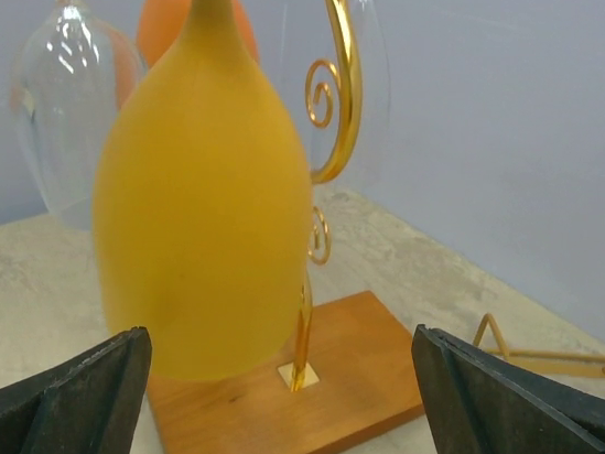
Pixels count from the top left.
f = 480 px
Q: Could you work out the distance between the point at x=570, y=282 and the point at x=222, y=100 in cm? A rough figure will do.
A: Around 43 cm.
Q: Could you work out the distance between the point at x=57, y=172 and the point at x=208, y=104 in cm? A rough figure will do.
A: Around 12 cm.
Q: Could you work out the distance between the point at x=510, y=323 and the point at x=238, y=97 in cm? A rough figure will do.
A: Around 40 cm.
